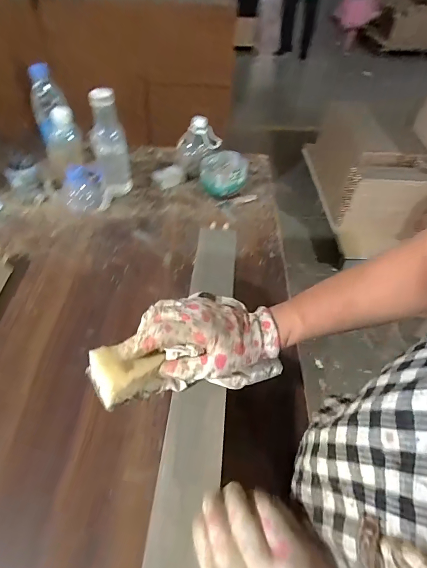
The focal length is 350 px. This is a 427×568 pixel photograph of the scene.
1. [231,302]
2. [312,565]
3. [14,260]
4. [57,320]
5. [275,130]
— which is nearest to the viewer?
[312,565]

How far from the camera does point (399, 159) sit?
5.602 feet

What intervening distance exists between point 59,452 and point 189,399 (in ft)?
0.786

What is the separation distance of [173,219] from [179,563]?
59.3 cm

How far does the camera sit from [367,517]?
0.767 feet

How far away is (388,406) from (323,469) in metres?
0.089

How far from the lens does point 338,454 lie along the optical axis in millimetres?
271

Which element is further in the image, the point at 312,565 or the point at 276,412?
the point at 276,412

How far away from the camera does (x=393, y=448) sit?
0.227 metres

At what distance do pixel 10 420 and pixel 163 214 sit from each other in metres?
0.469

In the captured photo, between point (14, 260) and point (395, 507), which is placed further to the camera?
point (14, 260)

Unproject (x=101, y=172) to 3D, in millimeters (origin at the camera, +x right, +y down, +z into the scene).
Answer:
(-240, -240, 745)

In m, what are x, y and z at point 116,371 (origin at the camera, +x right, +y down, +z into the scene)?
(-0.087, 0.079, 0.311)

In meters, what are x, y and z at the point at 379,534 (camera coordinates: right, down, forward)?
(0.105, 0.159, 0.219)

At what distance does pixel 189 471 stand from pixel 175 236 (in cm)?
48.1

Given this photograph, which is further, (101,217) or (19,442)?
(101,217)

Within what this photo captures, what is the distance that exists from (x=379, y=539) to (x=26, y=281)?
0.602 meters

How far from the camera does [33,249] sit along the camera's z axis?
25.74 inches

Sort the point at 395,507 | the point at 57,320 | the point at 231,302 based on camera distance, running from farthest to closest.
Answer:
the point at 57,320, the point at 231,302, the point at 395,507

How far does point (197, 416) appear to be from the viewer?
349 mm

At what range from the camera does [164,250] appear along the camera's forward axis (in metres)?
0.676

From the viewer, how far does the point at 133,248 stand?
67.9 cm

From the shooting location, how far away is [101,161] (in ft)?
2.430
